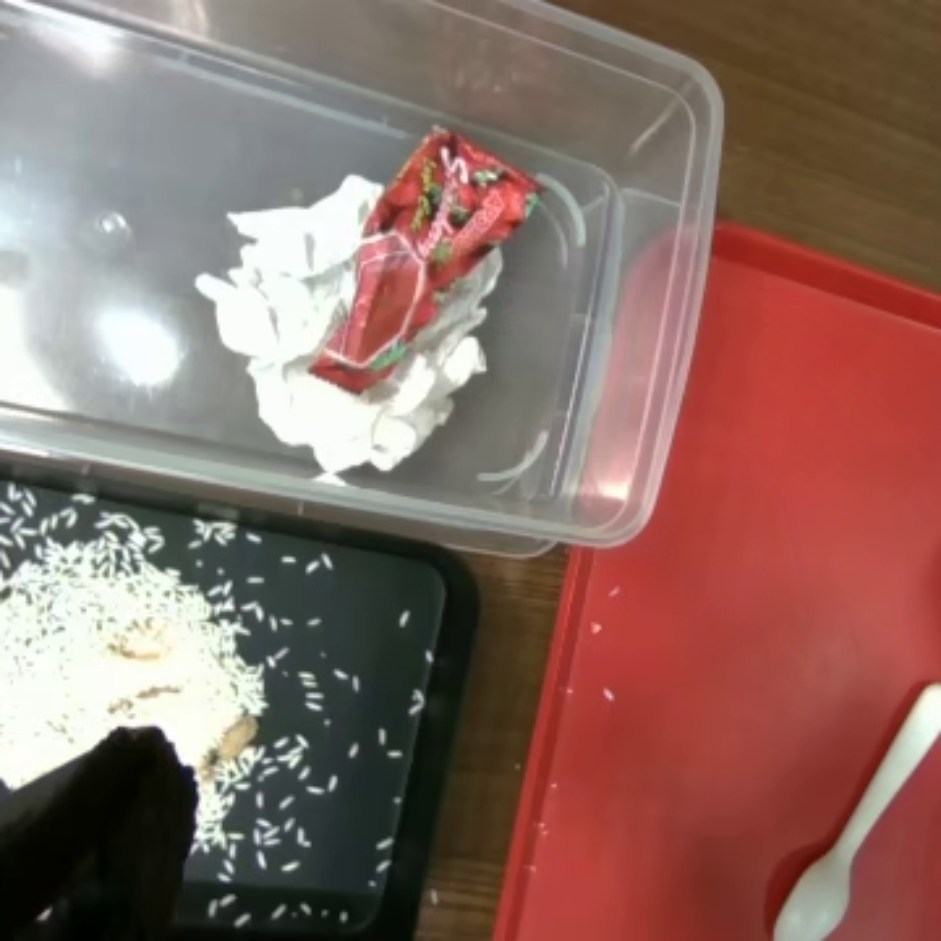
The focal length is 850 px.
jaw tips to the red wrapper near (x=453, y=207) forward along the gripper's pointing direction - 12.0 in.
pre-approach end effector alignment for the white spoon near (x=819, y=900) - Right: 4.4 in and down: 12.0 in.
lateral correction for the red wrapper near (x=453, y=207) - Left: 2.4 in.
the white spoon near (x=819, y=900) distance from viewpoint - 16.6 in.
